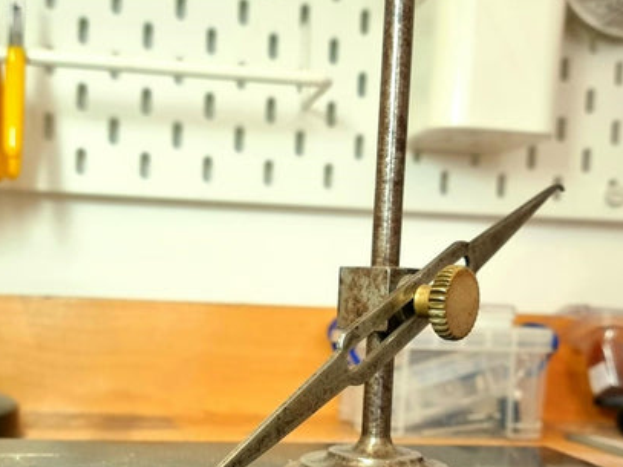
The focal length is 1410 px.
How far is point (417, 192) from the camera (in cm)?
94.9
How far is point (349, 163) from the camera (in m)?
0.940
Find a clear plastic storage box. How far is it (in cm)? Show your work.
Position in the image: (469, 382)
Endpoints: (340, 414), (547, 362)
Apparent size = √((547 − 340)² + (414 − 362)²) = 213 px
True size ≈ 13.1 cm
Distance = focal length × true size / apparent size = 1410 × 13.1 / 213 = 86.7 cm
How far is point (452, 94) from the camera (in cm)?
86.6
